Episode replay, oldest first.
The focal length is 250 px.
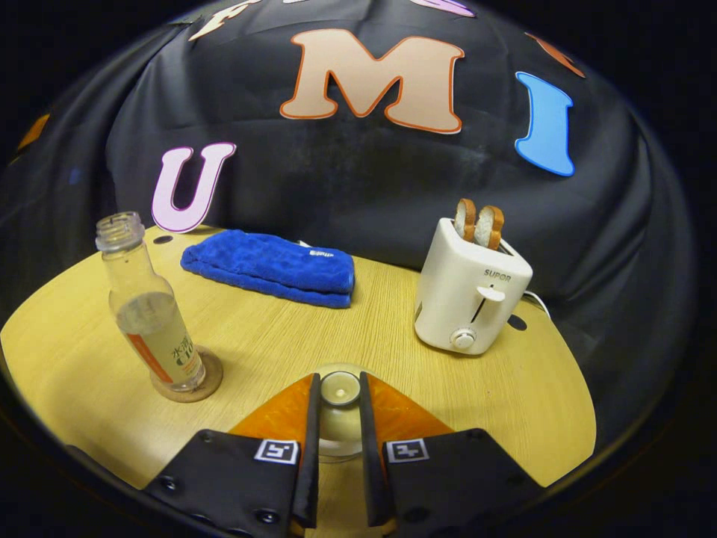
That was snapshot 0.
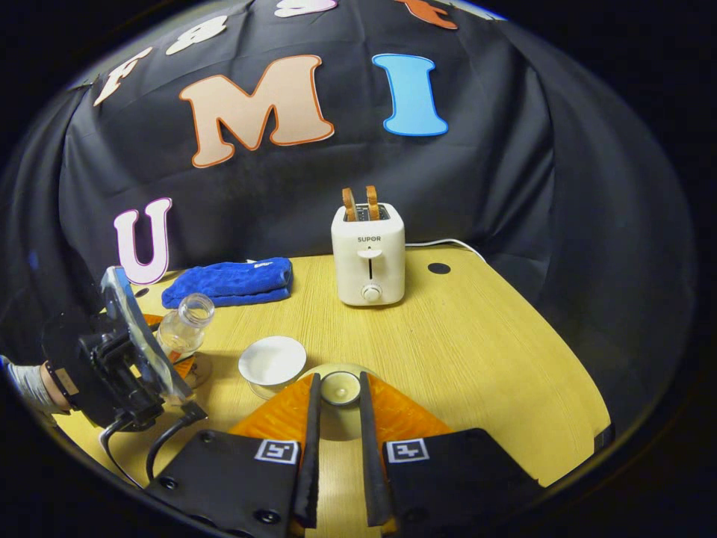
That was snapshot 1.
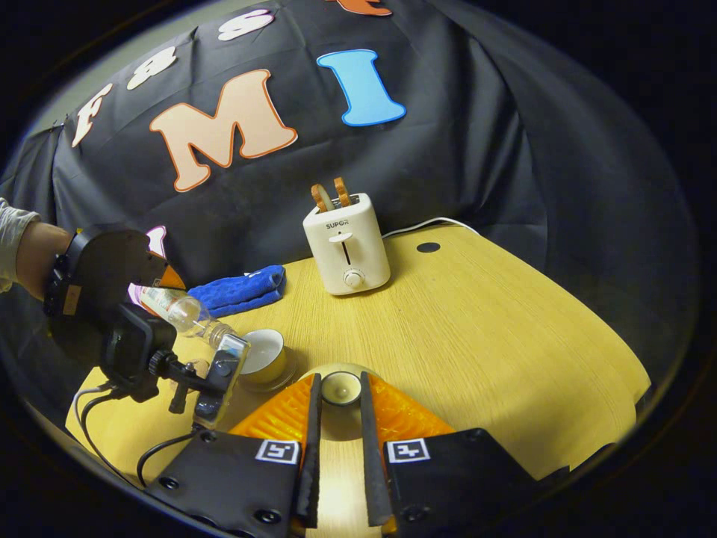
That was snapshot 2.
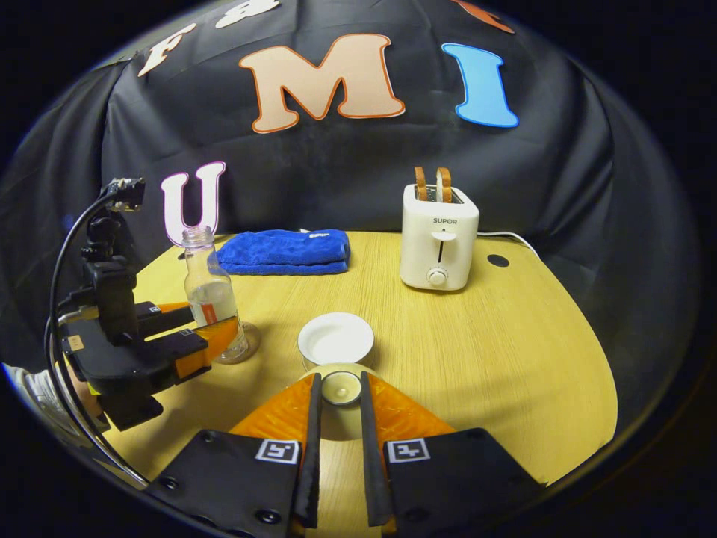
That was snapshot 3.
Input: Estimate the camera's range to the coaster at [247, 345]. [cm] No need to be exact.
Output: around 31 centimeters
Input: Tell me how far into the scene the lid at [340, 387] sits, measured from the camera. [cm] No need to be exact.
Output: around 13 centimeters
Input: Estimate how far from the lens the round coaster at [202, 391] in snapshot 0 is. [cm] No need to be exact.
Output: around 18 centimeters
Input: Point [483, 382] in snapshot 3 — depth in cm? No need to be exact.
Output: around 23 centimeters
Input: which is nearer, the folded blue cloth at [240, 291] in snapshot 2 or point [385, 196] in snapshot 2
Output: the folded blue cloth at [240, 291] in snapshot 2
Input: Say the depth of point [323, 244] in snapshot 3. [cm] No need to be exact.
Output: around 54 centimeters
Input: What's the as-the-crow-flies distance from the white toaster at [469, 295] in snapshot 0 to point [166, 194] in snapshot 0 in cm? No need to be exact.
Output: around 82 centimeters
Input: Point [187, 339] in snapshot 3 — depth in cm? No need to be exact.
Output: around 16 centimeters
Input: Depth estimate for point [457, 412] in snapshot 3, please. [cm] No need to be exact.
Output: around 20 centimeters
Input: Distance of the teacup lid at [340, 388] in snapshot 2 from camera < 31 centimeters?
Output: yes
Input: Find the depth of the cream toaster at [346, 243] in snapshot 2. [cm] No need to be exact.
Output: around 37 centimeters
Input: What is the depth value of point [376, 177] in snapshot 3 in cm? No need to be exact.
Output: around 58 centimeters
